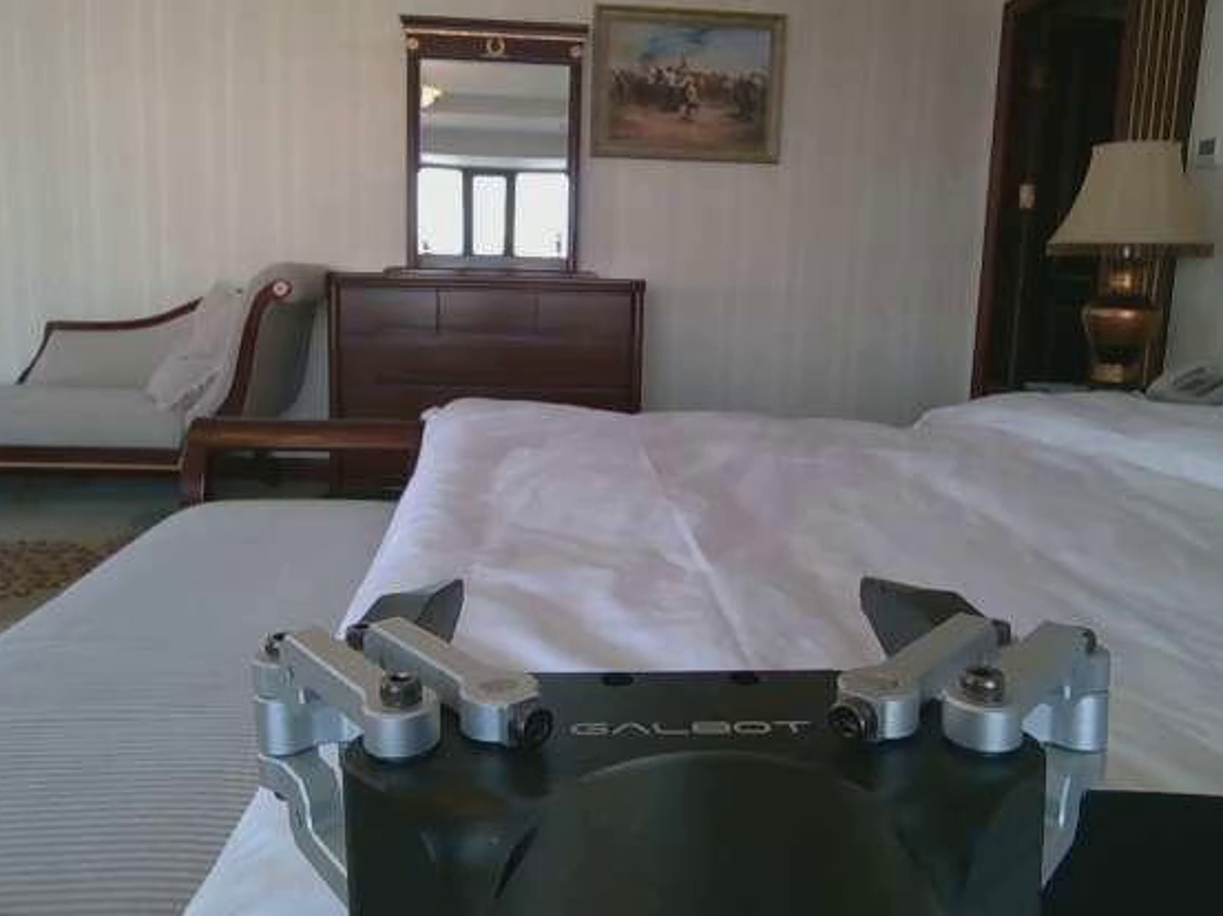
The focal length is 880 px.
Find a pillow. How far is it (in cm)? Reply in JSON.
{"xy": [193, 363], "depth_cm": 305.8}
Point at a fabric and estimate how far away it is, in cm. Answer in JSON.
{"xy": [615, 540], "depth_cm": 89.0}
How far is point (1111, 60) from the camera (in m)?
3.43
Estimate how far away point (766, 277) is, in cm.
376.0
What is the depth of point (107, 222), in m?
3.45
